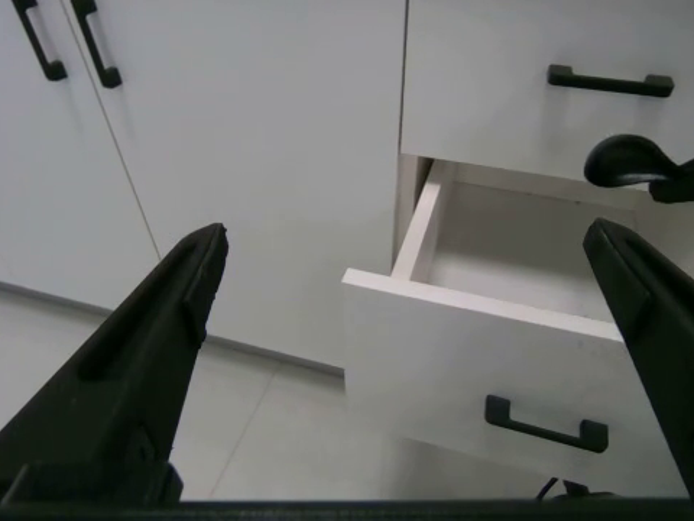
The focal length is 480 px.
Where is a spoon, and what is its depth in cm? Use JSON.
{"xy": [626, 159], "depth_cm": 29.8}
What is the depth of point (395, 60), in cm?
46.3
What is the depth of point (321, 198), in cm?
59.2
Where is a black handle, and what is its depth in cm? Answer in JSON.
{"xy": [609, 83], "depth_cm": 40.7}
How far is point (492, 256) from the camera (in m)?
0.661
